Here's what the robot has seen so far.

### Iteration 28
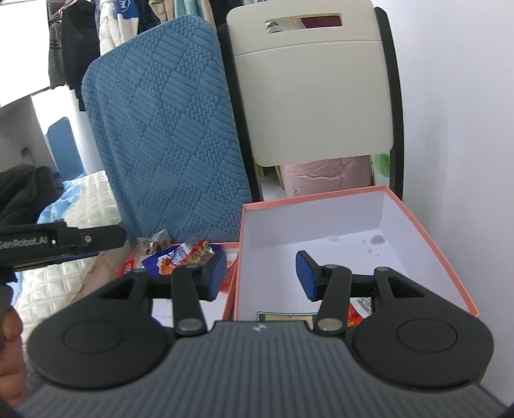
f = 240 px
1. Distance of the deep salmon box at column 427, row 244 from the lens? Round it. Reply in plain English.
In camera coordinates, the deep salmon box at column 427, row 244 has a depth of 29 cm.
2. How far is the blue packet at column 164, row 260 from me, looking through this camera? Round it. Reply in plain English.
The distance between the lens and the blue packet at column 164, row 260 is 48 cm.
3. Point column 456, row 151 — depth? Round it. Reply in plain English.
The estimated depth of point column 456, row 151 from the camera is 39 cm.

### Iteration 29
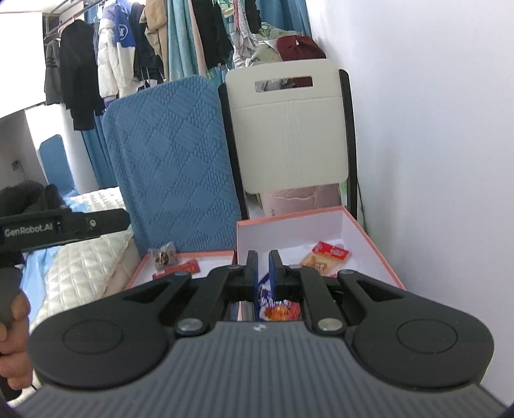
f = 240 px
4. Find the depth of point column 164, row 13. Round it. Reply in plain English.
The estimated depth of point column 164, row 13 from the camera is 99 cm.
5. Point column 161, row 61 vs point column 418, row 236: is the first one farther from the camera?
Yes
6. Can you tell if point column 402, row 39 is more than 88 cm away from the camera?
No
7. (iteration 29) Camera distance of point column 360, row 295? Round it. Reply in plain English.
The camera sees point column 360, row 295 at a depth of 7 cm.
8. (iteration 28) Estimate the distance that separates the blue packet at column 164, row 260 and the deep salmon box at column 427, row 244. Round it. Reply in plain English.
In the real scene, the blue packet at column 164, row 260 and the deep salmon box at column 427, row 244 are separated by 51 cm, point to point.
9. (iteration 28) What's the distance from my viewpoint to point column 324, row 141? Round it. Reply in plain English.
The camera's distance to point column 324, row 141 comes out to 41 cm.
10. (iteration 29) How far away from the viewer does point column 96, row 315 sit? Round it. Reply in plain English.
The camera is separated from point column 96, row 315 by 5 cm.
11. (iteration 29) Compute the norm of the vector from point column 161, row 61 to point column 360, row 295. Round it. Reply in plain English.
As the crow flies, point column 161, row 61 to point column 360, row 295 is 184 cm.
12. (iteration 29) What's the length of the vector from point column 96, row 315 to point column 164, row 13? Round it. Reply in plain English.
The actual distance between point column 96, row 315 and point column 164, row 13 is close to 157 cm.
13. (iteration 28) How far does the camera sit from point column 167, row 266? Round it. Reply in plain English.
The camera is separated from point column 167, row 266 by 47 cm.
